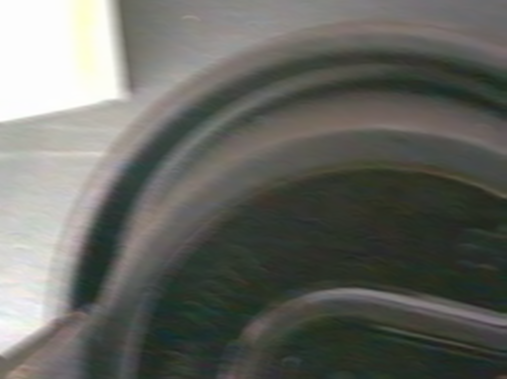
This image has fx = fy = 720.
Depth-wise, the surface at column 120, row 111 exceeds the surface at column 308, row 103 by 20.3 centimetres.
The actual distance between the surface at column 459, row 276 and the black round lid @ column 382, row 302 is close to 1.0 centimetres.
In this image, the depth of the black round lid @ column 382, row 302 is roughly 8.6 centimetres.
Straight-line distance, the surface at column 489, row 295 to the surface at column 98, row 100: 21.7 centimetres.
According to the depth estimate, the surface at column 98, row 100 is 28.1 centimetres from the camera.
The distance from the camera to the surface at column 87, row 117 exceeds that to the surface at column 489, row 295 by 20.8 centimetres.
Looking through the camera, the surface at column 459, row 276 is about 8.7 centimetres away.
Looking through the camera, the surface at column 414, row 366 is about 9.3 centimetres away.
